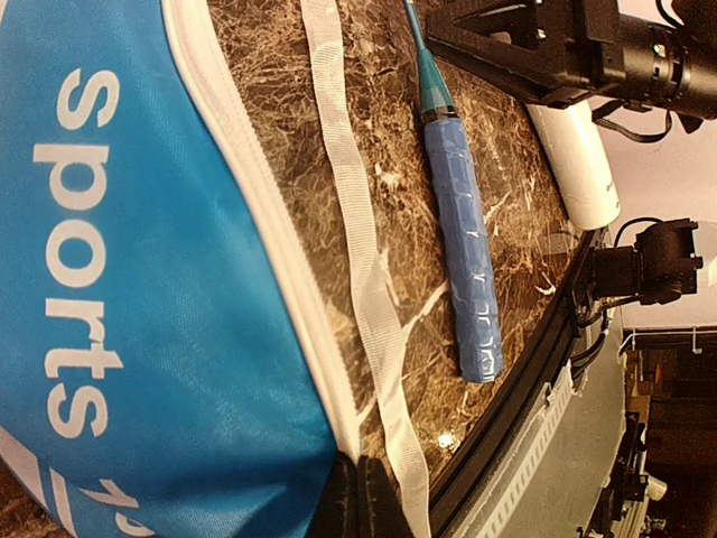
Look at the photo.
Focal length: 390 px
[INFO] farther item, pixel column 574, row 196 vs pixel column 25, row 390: pixel column 574, row 196
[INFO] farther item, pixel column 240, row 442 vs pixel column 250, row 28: pixel column 250, row 28
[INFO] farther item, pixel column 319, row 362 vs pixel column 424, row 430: pixel column 424, row 430
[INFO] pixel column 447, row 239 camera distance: 8.3 inches
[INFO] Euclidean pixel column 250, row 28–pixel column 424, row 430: 8.7 inches
